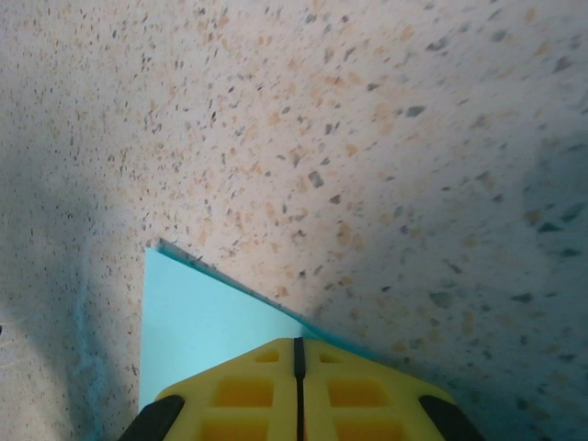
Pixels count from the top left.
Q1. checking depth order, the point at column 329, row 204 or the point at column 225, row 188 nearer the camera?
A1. the point at column 329, row 204

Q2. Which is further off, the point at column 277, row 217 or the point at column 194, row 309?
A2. the point at column 194, row 309

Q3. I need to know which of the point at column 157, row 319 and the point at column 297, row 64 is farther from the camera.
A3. the point at column 157, row 319

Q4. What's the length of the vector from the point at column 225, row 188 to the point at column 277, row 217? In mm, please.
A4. approximately 23 mm

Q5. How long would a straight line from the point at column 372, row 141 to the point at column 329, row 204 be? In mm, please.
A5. approximately 18 mm

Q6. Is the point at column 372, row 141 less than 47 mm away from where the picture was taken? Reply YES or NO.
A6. NO

